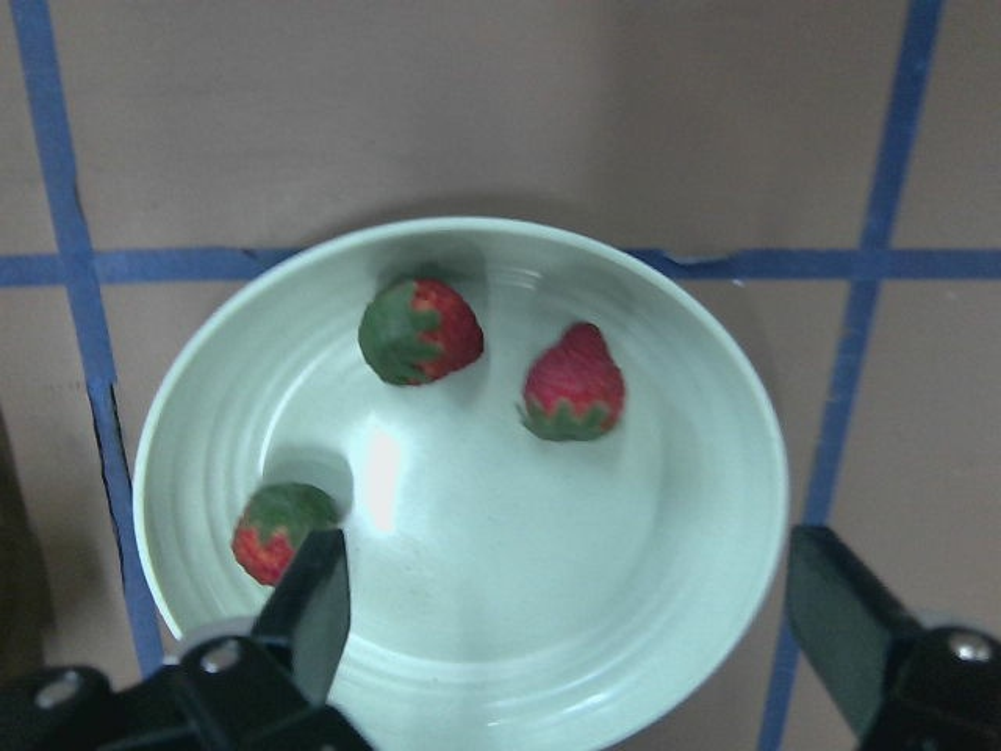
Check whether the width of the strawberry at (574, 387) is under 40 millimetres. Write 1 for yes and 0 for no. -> 1
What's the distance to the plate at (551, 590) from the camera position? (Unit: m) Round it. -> It's 0.25 metres away.
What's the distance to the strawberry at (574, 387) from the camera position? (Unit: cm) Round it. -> Close to 20 centimetres.
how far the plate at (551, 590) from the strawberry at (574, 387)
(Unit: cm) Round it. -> Looks like 8 centimetres.
